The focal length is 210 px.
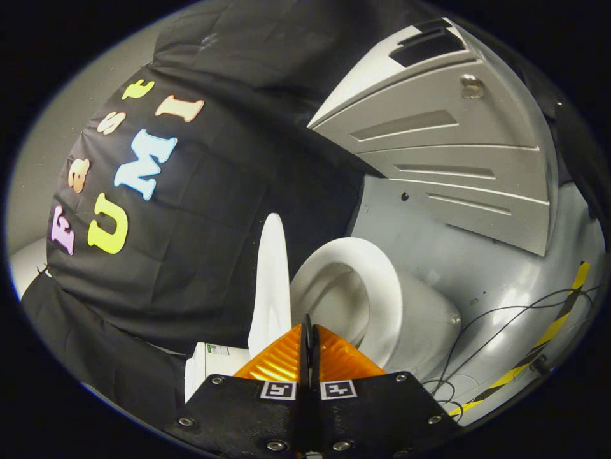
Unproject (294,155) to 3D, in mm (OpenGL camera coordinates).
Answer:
(-61, 481, -1122)

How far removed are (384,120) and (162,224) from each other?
3.403ft

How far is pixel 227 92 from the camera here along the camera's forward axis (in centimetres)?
89.0

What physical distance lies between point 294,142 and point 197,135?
557mm

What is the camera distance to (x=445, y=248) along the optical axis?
0.63 m

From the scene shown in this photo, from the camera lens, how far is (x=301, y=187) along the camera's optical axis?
1.14 meters

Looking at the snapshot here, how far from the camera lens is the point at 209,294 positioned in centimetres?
95.2

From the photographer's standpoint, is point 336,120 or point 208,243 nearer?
point 336,120

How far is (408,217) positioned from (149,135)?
1423 mm

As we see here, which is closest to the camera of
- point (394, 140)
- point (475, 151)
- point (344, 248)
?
point (475, 151)

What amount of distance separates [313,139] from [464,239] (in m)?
0.98

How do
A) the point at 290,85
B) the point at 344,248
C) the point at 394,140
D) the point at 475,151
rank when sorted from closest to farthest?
the point at 475,151 < the point at 394,140 < the point at 344,248 < the point at 290,85

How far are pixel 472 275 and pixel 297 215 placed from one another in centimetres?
89.6

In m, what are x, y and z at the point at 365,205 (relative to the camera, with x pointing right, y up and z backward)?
(0.352, 0.165, -1.198)

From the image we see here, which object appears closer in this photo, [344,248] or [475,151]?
[475,151]

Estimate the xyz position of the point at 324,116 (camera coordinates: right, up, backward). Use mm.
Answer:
(32, 234, -324)

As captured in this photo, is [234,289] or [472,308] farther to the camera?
[234,289]

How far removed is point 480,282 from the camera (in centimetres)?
45.0

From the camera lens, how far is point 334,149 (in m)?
1.17

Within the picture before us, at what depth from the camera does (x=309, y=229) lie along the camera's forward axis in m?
1.17

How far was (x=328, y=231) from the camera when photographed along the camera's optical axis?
121.2cm

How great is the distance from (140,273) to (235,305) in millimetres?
559

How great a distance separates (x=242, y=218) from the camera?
102.2 centimetres
